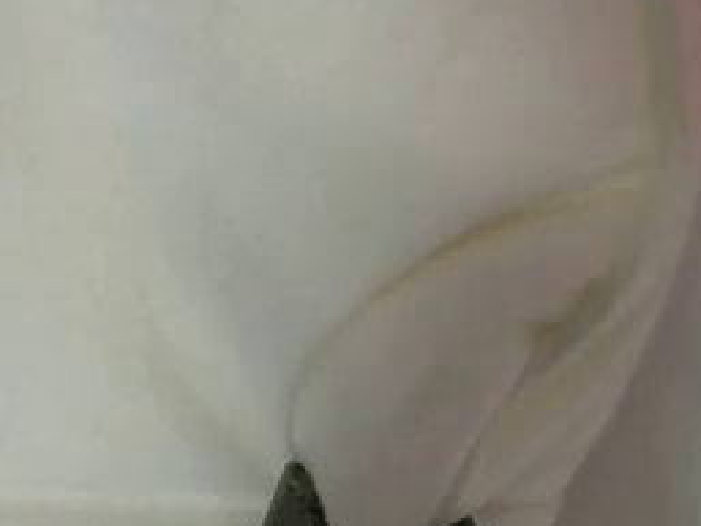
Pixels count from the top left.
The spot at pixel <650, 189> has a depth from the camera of 0.171m.
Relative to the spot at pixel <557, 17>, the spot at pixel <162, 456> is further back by 0.050m.
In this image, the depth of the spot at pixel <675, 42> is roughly 0.170m.
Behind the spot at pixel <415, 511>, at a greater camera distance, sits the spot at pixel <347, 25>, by 0.067m.
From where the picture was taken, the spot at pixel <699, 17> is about 0.169m away.
